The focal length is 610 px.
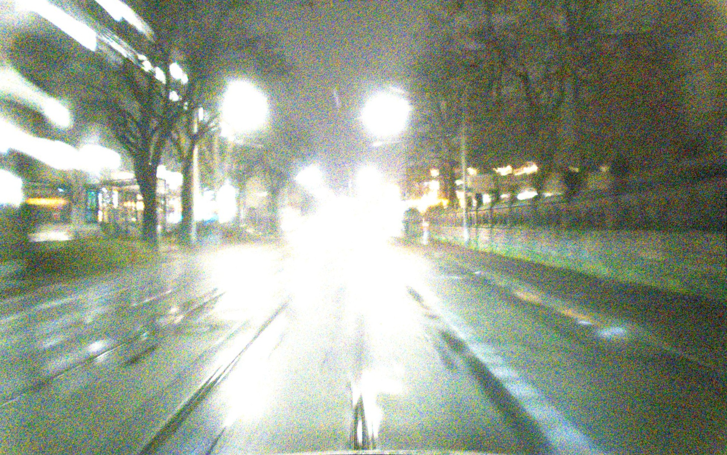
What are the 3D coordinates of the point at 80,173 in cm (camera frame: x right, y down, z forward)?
(-2223, -367, 4702)

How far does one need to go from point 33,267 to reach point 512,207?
17907 millimetres

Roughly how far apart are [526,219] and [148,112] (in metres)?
17.5

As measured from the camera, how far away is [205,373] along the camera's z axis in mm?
6295

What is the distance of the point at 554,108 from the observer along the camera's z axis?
2544cm

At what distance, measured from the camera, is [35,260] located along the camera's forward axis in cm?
1756

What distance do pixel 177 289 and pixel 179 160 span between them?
26.7 m

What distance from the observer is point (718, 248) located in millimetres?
11192

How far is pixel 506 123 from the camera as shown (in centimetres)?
2915

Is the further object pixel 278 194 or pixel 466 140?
pixel 278 194

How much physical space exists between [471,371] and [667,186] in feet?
28.6

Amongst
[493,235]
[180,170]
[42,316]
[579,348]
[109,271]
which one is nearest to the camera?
[579,348]

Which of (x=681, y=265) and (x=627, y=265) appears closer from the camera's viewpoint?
(x=681, y=265)

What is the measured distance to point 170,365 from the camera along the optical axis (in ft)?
21.4

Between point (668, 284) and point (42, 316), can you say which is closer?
point (42, 316)

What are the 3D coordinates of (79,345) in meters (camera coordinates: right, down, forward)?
(-3.68, 1.48, 7.77)

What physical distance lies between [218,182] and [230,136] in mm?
2992

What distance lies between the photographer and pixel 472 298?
12368 mm

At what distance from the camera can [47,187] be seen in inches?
1678

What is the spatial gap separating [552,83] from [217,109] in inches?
746

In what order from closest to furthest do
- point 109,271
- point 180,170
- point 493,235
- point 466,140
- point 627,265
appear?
point 627,265, point 109,271, point 493,235, point 466,140, point 180,170

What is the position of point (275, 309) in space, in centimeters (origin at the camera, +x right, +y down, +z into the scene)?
(-165, 142, 1064)

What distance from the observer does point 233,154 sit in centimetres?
4616
